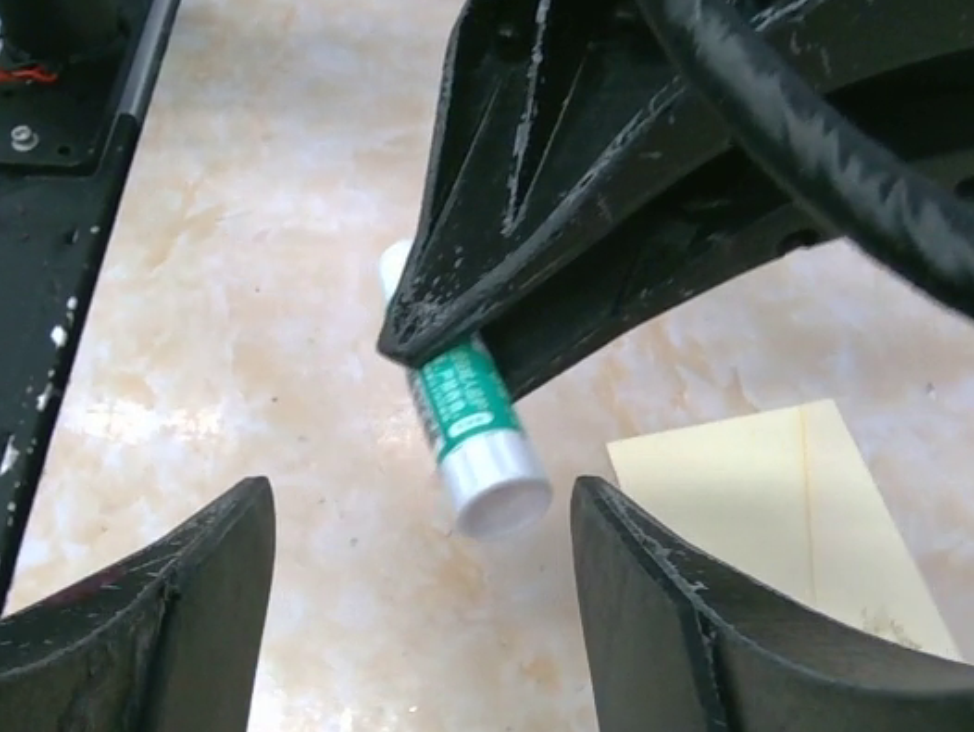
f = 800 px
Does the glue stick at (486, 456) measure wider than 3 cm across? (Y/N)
N

